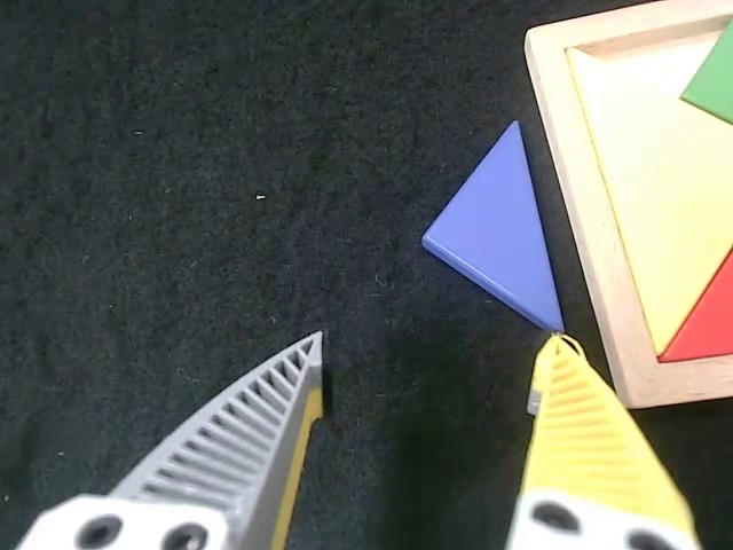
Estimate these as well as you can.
What's the depth of the point at (443, 204) in this frame?
Answer: 16.1cm.
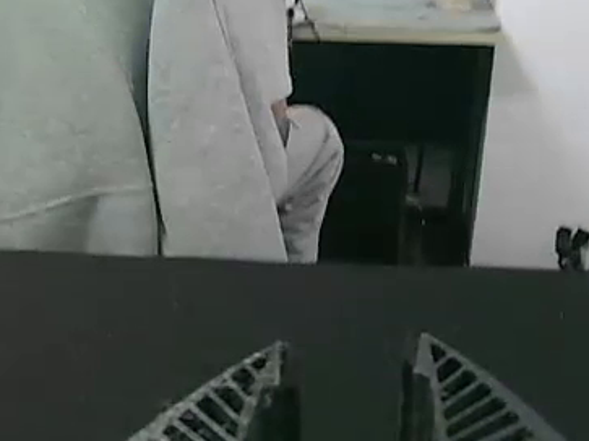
What's the depth of the point at (352, 362) in this frame?
Answer: 35.4cm.
